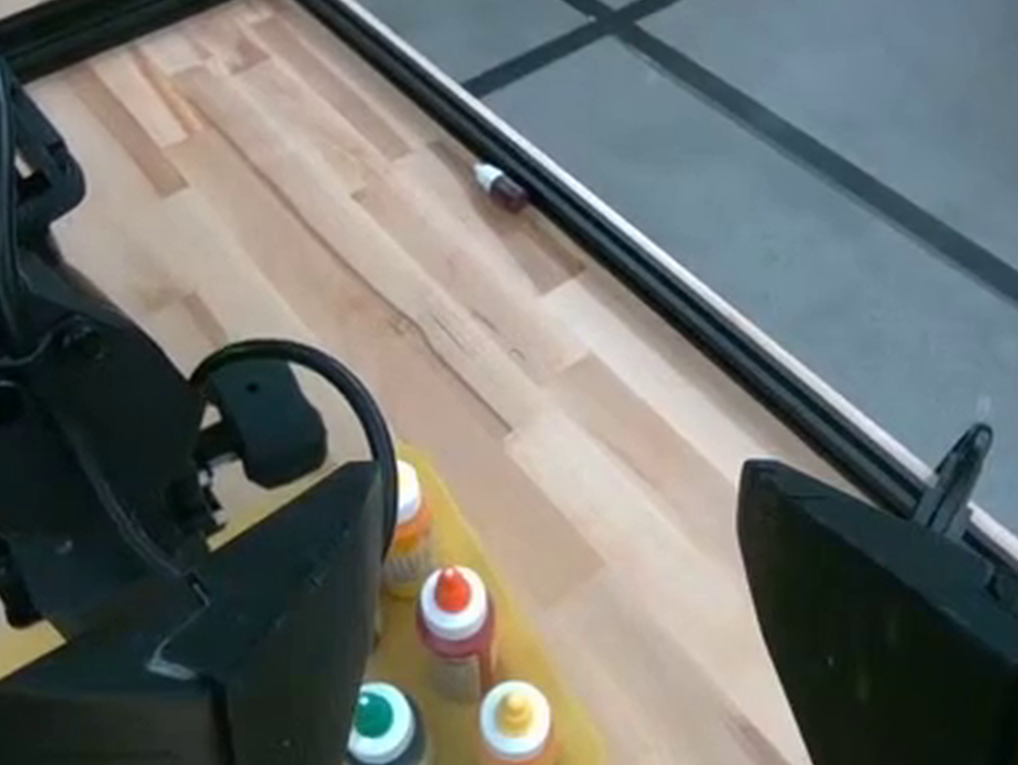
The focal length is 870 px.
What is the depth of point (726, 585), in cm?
45.9
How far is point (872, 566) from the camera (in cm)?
7.9
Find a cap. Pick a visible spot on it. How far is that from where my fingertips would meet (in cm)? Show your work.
Where the fingertips would meet: at (580, 505), depth ≈ 10.9 cm
Cap: at (379, 737), depth ≈ 32.6 cm
Ahead = object depth - fingertip depth = 32.6 - 10.9 = 21.7 cm
Right of the fingertips ≈ -5.4 cm
Down from the fingertips ≈ 12.5 cm
Total distance = sqrt(ahead^2 + right^2 + down^2) = sqrt(21.7^2 + (-5.4)^2 + 12.5^2) = 25.6 cm
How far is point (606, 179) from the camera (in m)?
1.874
